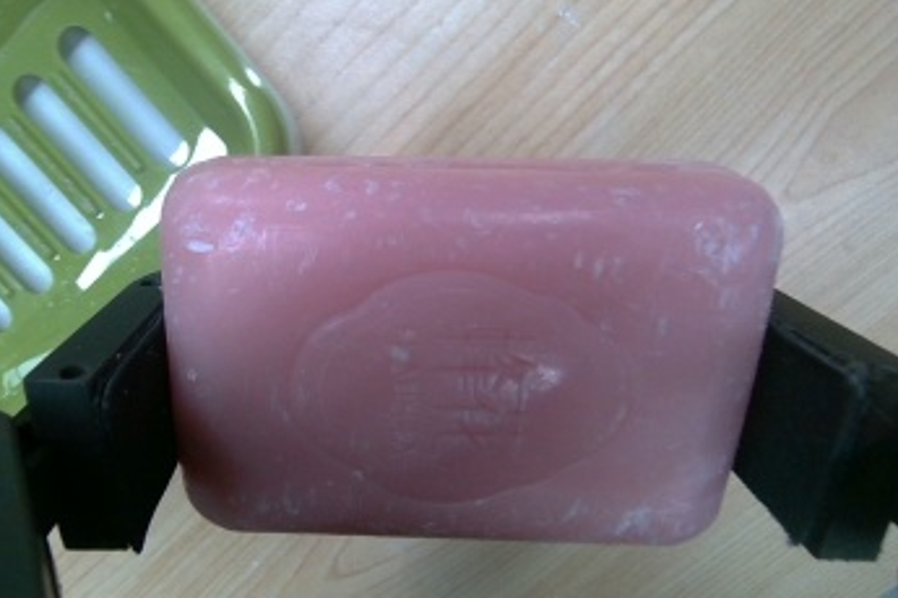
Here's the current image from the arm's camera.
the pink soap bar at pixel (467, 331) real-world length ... 7 centimeters.
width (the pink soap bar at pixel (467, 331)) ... 5 centimeters.
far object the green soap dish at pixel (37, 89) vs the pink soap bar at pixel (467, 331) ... The green soap dish.
